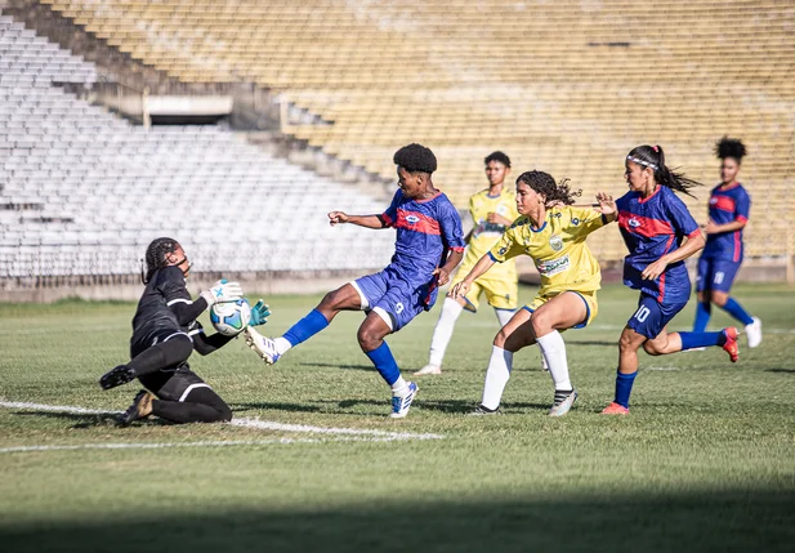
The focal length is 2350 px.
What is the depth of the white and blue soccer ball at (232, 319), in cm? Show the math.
Edge pixels: (209, 317), (250, 317)
Physical size ≈ 26.0 cm
Apparent size = 250 - 209 = 41 px
Distance from the camera = focal length × physical size / apparent size = 2350 × 26.0 / 41 = 1490.2 cm
